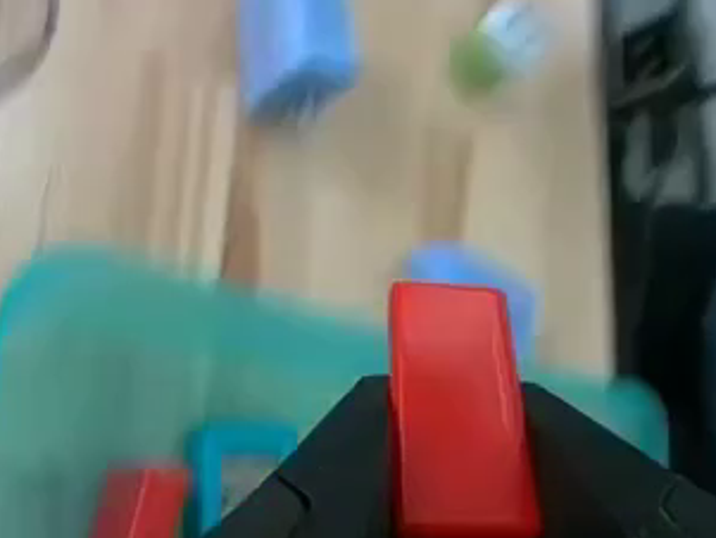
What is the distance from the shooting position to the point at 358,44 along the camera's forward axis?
354 millimetres

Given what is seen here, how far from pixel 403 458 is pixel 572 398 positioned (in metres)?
0.243

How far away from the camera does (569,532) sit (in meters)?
0.077

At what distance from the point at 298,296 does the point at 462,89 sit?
0.491ft

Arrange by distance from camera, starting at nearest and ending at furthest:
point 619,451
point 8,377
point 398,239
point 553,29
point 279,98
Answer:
point 619,451, point 8,377, point 279,98, point 398,239, point 553,29

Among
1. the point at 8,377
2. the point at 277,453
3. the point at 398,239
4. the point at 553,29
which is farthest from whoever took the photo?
the point at 553,29

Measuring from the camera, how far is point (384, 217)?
340 millimetres

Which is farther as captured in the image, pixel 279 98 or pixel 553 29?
pixel 553 29

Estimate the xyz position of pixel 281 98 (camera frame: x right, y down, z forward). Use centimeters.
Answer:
(-3.0, -6.6, 30.6)

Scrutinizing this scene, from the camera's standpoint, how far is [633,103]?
43.9 centimetres

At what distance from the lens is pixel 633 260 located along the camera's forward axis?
439 mm

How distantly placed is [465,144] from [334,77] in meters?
0.105

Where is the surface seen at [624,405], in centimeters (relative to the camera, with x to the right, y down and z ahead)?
(11.0, 5.6, 31.2)

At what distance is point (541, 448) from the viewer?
0.086 m

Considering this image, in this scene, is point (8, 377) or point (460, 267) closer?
point (8, 377)

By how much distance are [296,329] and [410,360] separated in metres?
0.208

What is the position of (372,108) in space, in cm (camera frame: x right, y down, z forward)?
(0.7, -7.2, 35.0)

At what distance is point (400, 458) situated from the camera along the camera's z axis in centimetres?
8.7

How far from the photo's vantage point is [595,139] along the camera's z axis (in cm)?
44.1

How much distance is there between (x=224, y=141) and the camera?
11.93 inches

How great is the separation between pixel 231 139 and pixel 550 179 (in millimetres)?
185

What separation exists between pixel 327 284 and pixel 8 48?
142mm
